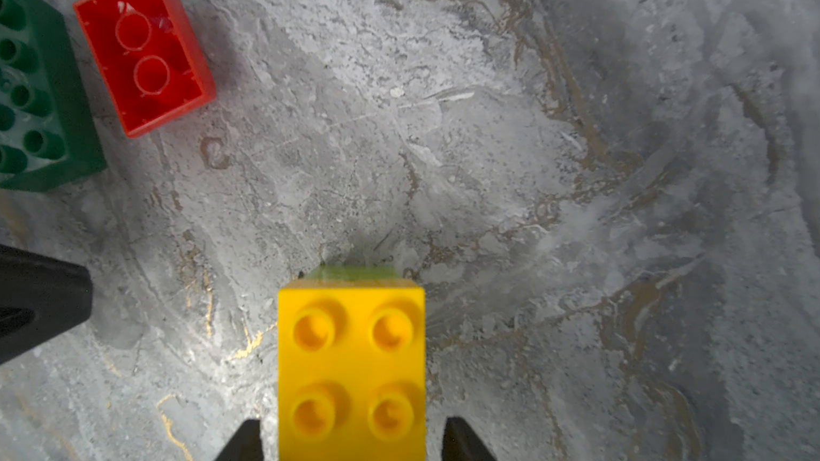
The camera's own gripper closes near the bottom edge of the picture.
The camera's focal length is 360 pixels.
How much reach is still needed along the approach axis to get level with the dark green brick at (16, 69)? About 7.8 cm along the axis.
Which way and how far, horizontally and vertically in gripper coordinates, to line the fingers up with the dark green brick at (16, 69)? It's 12.5 cm left and 8.0 cm up.
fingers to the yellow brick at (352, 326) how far I'd put it at 3.8 cm.
